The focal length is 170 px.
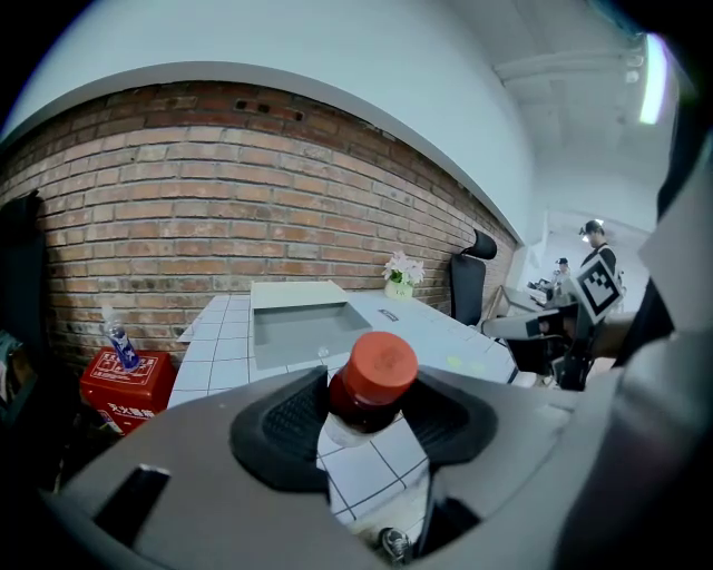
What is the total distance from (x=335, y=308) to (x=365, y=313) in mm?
131

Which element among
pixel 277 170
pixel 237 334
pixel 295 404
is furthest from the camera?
pixel 277 170

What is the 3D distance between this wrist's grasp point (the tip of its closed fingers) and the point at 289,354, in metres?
0.219

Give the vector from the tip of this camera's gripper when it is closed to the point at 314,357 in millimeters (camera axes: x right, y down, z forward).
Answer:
(-92, 89, 192)

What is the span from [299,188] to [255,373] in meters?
0.540

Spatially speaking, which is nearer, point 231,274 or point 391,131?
point 231,274

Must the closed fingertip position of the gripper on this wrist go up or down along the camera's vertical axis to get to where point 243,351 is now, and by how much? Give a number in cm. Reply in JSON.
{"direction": "down", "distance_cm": 8.0}

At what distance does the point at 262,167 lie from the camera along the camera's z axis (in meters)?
0.421

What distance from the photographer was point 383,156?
60.0 cm

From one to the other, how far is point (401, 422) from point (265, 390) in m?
0.237

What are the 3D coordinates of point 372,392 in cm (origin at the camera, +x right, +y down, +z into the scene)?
(0.7, 5.1, 7.1)

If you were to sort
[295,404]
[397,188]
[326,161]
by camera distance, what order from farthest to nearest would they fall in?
[397,188] → [326,161] → [295,404]

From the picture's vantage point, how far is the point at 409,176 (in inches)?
27.31

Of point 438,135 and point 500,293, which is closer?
point 438,135

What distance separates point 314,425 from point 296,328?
1.060 feet

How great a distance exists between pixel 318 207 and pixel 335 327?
41.2 cm

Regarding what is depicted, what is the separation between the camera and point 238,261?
47.7 centimetres

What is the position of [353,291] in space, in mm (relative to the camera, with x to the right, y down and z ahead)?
(-21, 31, 742)

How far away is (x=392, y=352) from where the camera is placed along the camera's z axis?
3.23 inches

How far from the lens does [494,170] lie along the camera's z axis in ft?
2.708

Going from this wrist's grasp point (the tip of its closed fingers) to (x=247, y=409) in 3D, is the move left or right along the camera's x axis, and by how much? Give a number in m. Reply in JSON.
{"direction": "left", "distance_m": 0.053}

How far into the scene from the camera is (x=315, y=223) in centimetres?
56.8

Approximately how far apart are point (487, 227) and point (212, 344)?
73.19 inches

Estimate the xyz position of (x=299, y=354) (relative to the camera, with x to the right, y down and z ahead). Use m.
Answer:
(-0.107, 0.128, 0.282)

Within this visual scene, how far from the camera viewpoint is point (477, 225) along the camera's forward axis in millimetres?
1134

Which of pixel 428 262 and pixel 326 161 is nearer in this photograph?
pixel 326 161

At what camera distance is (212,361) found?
0.770 feet
